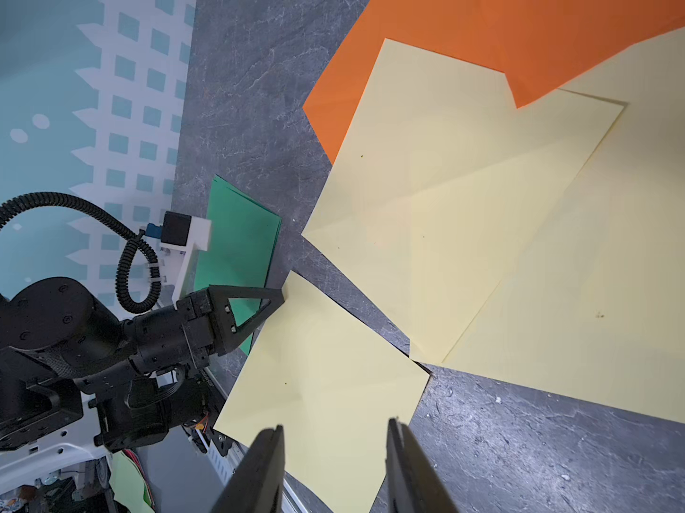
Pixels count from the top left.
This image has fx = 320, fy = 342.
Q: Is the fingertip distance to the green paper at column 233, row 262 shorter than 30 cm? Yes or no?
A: no
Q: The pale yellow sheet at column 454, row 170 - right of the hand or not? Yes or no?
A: yes
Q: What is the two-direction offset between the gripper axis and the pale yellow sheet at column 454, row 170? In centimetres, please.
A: right by 9.5 cm / up by 4.6 cm
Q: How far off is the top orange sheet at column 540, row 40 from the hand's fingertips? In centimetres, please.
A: 26.0 cm
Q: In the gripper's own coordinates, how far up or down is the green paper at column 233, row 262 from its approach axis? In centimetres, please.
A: down by 10.6 cm
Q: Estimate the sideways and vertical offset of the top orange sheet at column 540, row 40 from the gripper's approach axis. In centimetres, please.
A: right by 13.5 cm / up by 12.3 cm
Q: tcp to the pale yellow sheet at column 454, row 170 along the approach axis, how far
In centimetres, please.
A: 19.1 cm
